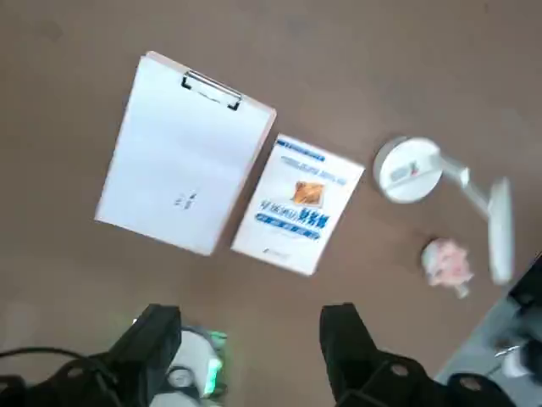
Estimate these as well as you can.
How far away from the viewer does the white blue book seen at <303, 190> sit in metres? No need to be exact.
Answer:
~0.60 m
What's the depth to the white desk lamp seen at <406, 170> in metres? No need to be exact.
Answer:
~0.59 m
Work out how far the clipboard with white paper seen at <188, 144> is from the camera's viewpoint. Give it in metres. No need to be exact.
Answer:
~0.56 m
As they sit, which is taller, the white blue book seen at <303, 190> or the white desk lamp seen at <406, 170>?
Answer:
The white desk lamp
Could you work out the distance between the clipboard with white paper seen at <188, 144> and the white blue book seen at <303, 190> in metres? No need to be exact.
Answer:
~0.22 m
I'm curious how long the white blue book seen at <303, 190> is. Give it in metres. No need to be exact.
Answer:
~0.25 m
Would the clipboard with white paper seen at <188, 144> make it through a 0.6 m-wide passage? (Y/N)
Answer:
Y
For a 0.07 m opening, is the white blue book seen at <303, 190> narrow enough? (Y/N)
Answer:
N
